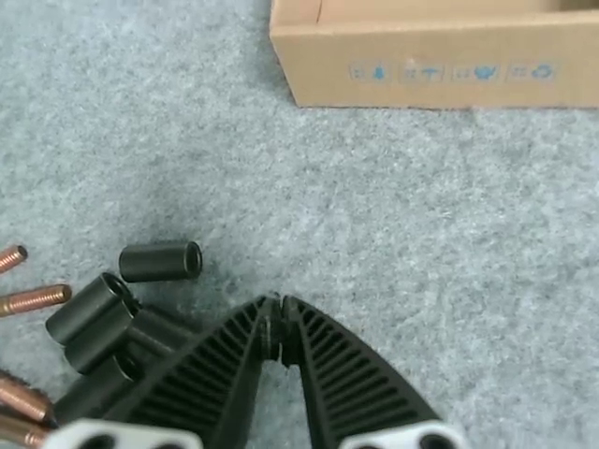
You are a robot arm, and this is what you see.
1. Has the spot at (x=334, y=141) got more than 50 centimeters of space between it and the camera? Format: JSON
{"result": false}
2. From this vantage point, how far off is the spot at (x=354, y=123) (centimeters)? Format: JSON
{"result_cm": 21.4}
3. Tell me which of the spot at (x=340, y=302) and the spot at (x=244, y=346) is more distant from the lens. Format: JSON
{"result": "spot at (x=340, y=302)"}
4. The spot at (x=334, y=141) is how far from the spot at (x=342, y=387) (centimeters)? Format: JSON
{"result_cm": 14.3}
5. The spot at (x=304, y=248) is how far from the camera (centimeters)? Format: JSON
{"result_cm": 19.4}
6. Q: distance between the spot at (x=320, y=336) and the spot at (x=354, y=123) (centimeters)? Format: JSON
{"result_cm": 13.2}
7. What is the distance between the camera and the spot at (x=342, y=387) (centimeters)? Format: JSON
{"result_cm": 9.2}
